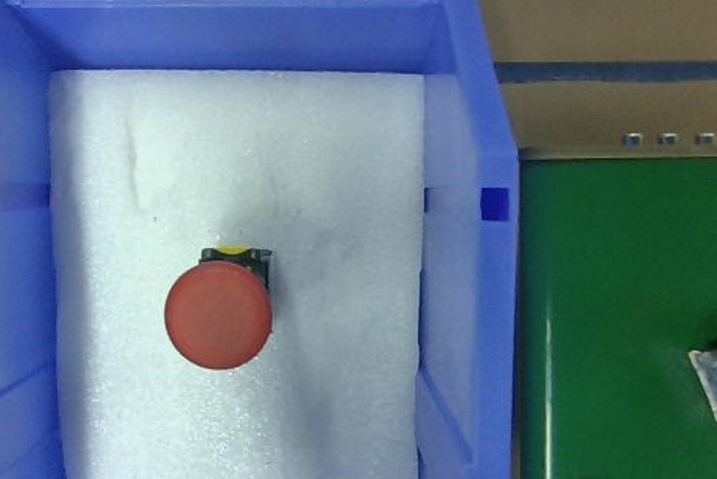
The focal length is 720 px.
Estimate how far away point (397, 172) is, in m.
0.32
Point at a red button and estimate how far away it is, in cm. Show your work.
Location: (219, 307)
Edge pixels: (164, 314), (271, 314)
Size in pixels = 271 − 164 = 107 px
True size ≈ 3.8 cm
Depth = focal length × true size ÷ size in pixels = 720 × 3.8 ÷ 107 = 25.6 cm
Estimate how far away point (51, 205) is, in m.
0.33
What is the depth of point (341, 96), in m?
0.32
